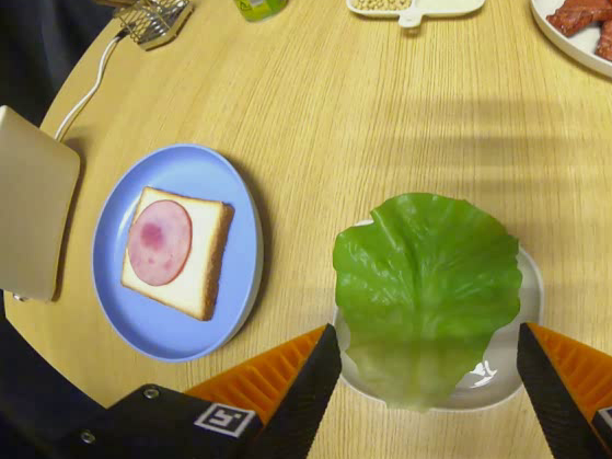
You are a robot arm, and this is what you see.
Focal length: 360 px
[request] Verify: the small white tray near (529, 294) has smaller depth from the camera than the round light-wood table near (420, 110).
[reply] Yes.
